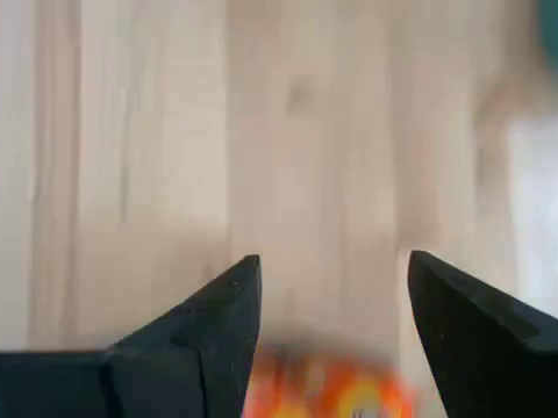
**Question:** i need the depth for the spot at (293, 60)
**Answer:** Around 10.8 in.

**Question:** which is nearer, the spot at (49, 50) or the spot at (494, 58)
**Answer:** The spot at (49, 50).

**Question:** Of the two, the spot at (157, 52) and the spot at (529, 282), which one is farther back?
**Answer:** The spot at (529, 282).

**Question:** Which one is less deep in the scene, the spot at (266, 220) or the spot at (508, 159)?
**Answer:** The spot at (266, 220).

